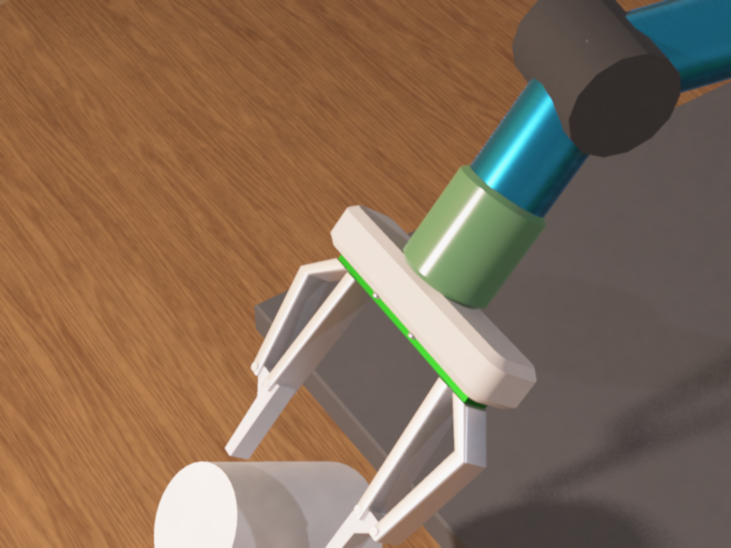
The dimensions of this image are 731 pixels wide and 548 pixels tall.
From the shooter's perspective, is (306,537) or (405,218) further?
(405,218)

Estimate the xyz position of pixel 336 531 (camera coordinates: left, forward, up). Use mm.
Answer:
(15, 656, -132)

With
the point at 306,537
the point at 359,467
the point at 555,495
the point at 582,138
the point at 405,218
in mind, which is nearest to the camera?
the point at 582,138

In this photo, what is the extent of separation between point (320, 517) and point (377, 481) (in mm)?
55

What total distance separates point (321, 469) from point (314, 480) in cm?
1.6

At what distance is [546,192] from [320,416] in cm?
146.6

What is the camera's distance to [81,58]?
2.717 m

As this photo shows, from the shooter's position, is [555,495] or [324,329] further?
[555,495]

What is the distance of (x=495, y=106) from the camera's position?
2607 millimetres

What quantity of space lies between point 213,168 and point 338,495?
6.046ft

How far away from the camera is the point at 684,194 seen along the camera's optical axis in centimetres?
105.2

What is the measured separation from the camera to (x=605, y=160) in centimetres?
108.3

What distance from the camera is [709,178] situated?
1067 mm

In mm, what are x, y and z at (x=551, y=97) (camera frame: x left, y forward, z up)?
(-85, 582, 80)

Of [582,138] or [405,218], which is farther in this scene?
[405,218]

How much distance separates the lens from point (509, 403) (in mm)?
589

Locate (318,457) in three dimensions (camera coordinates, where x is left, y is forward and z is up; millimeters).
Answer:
(72, 1973, -283)

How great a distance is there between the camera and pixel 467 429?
0.587 m

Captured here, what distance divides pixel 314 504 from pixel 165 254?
5.508ft

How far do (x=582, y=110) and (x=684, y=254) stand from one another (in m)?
0.462

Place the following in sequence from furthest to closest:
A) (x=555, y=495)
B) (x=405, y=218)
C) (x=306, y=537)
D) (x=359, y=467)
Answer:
(x=405, y=218), (x=359, y=467), (x=555, y=495), (x=306, y=537)

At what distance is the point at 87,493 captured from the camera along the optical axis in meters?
1.924

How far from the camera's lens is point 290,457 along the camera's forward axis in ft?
6.476
